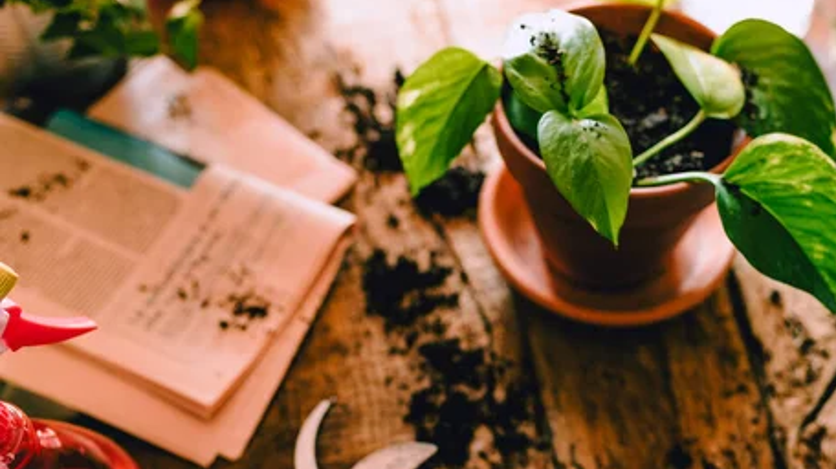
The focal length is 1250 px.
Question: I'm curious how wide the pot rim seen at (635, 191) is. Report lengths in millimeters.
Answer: 117 millimeters.

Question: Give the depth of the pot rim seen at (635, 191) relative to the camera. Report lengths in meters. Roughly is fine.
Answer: 0.63 meters.

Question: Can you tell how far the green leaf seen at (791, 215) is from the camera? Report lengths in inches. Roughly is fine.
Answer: 23 inches.

